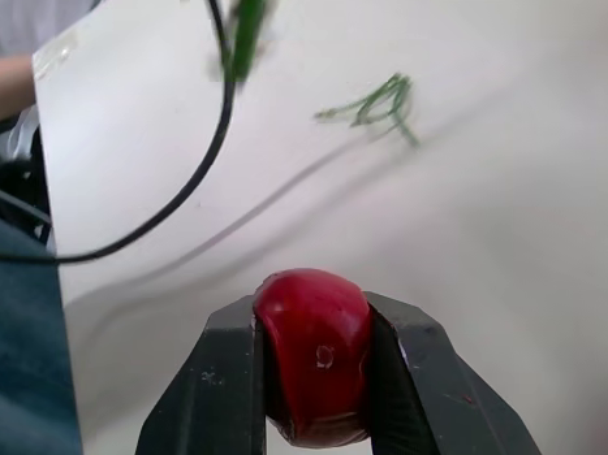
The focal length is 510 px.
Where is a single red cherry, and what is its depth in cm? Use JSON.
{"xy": [315, 371], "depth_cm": 7.7}
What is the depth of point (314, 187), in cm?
26.9
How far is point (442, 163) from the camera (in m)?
0.241
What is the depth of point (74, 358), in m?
0.284
